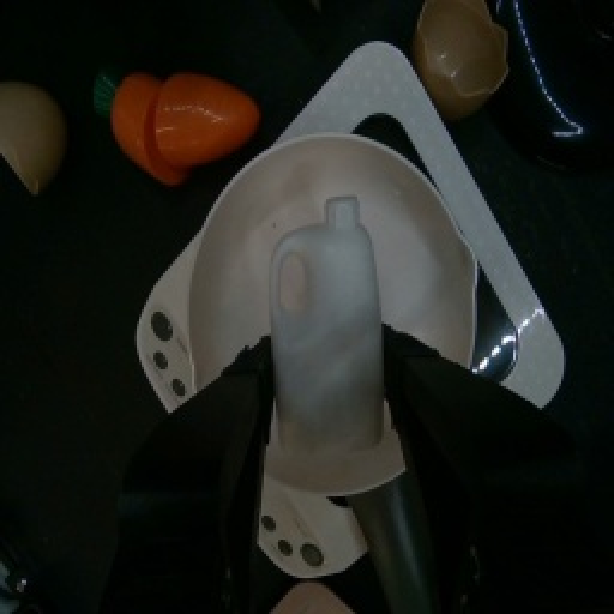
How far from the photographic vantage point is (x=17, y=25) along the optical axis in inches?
8.46

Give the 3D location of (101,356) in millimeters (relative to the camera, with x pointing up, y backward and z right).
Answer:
(-24, -237, -131)

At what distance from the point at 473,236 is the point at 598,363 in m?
0.090

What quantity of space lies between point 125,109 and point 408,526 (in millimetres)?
196

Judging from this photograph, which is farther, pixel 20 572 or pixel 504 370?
pixel 20 572

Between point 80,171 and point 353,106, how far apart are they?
0.165 meters

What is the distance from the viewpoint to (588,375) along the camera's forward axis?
0.192 metres

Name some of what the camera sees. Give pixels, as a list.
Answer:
- detergent (332,301)
- pan (243,229)

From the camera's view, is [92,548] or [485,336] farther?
[92,548]

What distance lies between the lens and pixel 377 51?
163 millimetres

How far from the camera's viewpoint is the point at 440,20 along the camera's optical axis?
16.3cm

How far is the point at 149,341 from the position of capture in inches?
8.17

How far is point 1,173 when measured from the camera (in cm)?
22.9

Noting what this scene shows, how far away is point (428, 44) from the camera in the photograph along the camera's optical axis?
16.2cm

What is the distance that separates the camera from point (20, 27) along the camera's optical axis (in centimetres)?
21.5

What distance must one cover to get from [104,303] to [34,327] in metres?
0.052

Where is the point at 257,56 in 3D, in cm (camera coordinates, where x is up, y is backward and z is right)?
(9.9, -19.9, -2.7)
